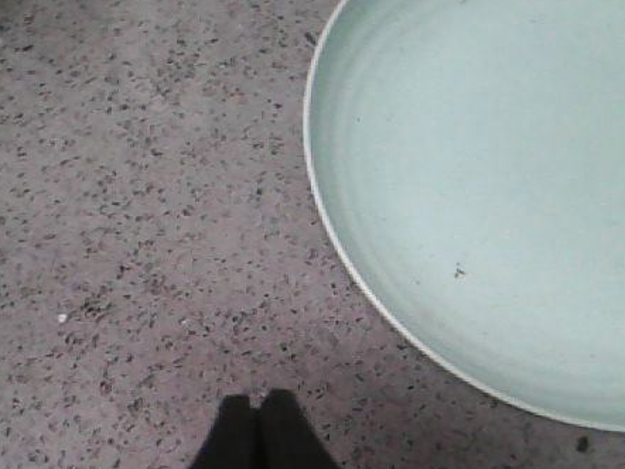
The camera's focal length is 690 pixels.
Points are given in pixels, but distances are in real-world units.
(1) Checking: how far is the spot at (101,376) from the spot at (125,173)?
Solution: roughly 7 cm
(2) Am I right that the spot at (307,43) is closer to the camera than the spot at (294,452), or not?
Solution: no
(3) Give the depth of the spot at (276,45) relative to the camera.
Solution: roughly 28 cm
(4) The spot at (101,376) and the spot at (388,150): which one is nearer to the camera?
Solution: the spot at (101,376)
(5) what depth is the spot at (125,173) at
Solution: roughly 25 cm
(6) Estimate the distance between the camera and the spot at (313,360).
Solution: roughly 23 cm
